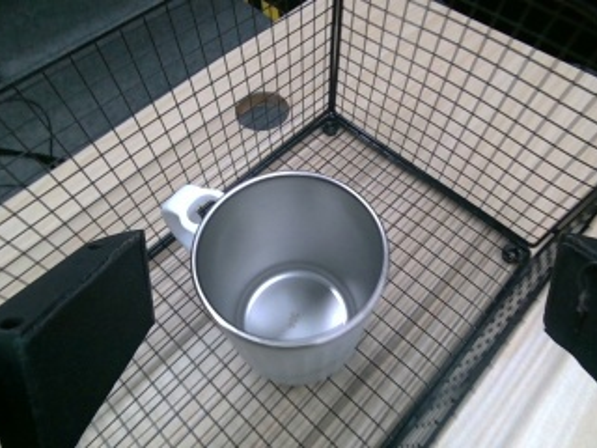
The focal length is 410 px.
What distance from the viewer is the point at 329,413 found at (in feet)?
0.810

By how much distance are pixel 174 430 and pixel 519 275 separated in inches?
9.75

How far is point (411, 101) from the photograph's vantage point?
1.250ft

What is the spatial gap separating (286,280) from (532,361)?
17.0 cm

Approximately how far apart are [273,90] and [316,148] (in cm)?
8.7

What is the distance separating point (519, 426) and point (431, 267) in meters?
0.111

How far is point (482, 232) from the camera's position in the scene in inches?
11.97

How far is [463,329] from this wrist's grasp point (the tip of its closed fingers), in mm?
196

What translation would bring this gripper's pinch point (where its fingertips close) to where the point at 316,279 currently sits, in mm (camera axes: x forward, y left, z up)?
(163, 2, -31)

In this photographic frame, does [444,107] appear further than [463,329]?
Yes

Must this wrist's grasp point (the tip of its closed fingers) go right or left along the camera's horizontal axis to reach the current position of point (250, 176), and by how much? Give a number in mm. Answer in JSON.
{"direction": "left", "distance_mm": 53}

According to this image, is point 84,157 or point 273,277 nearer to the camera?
point 273,277

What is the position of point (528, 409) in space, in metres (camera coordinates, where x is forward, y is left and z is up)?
(0.244, -0.142, -0.115)

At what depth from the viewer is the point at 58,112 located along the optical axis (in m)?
1.298

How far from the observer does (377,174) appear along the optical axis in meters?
0.338

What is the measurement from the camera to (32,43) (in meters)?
1.505

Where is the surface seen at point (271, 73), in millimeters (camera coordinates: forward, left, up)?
(410, 27, 153)

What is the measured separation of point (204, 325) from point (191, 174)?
13.3 centimetres

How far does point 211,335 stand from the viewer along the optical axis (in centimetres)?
27.4

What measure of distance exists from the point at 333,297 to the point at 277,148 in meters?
0.139

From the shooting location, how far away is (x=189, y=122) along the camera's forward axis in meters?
0.377

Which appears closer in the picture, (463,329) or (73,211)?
(463,329)

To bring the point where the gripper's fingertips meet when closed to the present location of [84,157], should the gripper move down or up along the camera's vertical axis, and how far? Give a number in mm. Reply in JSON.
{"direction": "up", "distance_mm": 66}

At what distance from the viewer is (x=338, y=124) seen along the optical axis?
36.1 cm

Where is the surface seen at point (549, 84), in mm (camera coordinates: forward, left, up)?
(382, -244, 135)
